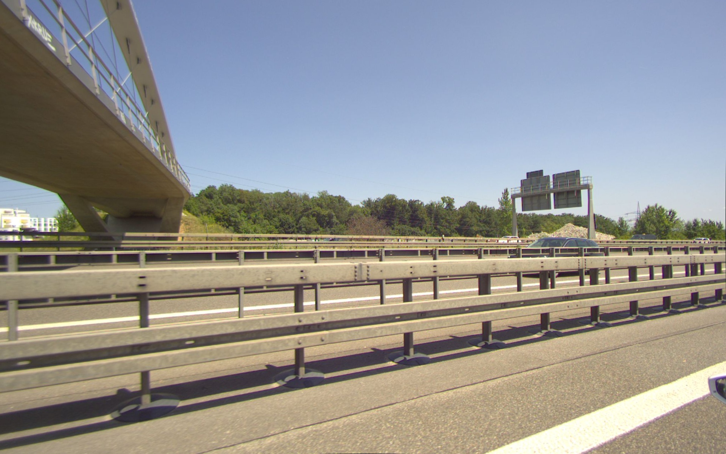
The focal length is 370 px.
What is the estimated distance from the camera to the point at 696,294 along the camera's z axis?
9.44m

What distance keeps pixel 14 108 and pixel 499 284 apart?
686 inches

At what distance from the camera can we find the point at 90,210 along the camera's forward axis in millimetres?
38648

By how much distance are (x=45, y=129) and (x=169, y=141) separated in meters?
15.4

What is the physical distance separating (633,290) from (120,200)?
5131cm

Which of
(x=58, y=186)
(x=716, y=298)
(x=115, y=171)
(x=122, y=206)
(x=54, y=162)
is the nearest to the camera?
(x=716, y=298)

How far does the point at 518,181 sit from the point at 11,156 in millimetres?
58069

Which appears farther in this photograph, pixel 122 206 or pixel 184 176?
pixel 122 206

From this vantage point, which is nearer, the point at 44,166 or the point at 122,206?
the point at 44,166

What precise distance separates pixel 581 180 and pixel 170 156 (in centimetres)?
4730

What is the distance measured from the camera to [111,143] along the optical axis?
18009 mm

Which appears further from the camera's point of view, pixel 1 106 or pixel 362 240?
pixel 362 240

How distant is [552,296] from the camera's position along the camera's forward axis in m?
5.31

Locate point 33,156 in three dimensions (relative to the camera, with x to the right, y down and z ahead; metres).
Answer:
(-19.06, -4.03, 21.33)

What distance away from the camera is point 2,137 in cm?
1704

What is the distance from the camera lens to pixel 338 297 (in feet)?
27.4

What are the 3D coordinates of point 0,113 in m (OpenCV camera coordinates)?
(-13.37, -4.10, 13.65)

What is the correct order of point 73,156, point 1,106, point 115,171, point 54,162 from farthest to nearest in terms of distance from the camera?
point 115,171 > point 54,162 > point 73,156 > point 1,106

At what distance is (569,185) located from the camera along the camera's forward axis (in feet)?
163

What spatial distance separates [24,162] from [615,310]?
101 feet

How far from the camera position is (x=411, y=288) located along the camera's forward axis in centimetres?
997

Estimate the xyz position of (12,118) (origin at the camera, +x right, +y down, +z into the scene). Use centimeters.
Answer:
(-1347, -408, 1419)

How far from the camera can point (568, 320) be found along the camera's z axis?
6.37m
